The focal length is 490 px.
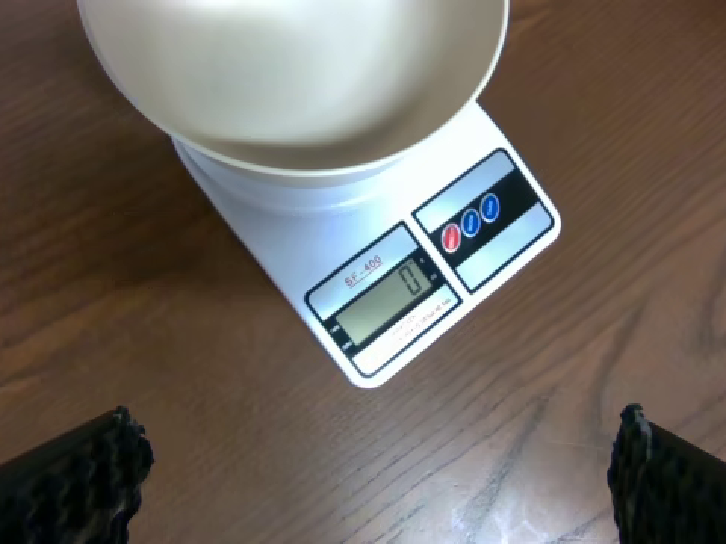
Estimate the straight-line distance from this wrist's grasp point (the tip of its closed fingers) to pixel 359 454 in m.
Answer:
0.178

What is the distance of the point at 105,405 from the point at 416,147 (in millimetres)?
204

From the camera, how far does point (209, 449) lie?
0.256 meters

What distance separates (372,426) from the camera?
0.265m

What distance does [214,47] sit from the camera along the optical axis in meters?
0.246

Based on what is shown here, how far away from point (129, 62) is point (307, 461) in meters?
0.202

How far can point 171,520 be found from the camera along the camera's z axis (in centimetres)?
24.9

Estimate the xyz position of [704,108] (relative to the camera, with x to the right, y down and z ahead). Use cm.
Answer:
(23.0, -11.0, 31.8)

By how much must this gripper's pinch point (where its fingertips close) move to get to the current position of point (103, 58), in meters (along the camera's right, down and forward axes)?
(-0.095, -0.110, 0.082)

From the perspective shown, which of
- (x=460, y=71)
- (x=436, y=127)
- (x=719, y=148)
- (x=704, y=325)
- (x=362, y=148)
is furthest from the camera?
(x=719, y=148)

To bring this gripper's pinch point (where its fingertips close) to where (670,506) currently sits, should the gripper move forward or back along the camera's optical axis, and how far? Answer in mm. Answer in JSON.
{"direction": "back", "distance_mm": 17}

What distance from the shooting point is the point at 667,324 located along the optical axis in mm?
290

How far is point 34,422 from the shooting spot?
0.824 ft

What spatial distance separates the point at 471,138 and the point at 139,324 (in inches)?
8.13

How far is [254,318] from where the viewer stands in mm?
269

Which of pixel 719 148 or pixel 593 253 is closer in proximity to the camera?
pixel 593 253

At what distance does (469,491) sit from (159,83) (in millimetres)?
253

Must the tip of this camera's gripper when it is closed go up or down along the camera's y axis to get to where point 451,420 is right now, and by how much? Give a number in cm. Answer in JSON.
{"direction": "down", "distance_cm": 4.8}

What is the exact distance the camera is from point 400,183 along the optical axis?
0.873 feet

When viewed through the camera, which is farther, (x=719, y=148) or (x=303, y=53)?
(x=719, y=148)

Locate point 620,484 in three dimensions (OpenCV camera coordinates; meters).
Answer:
(0.051, 0.042, 0.094)

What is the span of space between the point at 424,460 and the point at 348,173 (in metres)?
0.166

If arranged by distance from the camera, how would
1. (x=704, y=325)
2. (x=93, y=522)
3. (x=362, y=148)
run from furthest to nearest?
1. (x=704, y=325)
2. (x=362, y=148)
3. (x=93, y=522)

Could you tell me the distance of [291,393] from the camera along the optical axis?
26.4cm

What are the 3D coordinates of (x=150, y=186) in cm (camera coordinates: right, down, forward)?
(-11.7, -4.7, 27.6)

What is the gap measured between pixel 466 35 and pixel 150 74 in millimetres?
138

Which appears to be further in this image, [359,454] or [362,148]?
[359,454]
